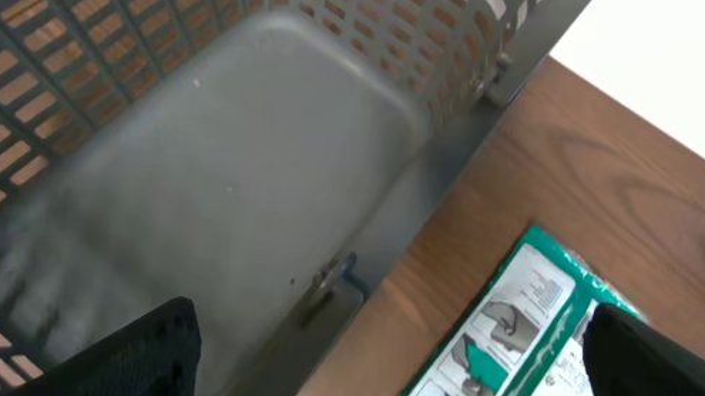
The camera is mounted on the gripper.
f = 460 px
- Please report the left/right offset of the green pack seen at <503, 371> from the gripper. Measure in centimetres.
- 9.2 cm to the right
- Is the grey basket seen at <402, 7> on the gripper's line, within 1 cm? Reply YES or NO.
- NO
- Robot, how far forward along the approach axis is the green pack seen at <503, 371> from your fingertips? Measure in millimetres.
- 205 mm
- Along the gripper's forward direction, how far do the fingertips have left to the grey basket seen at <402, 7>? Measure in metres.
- 0.334 m
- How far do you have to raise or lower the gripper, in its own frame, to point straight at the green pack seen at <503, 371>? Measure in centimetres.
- 25.9 cm down
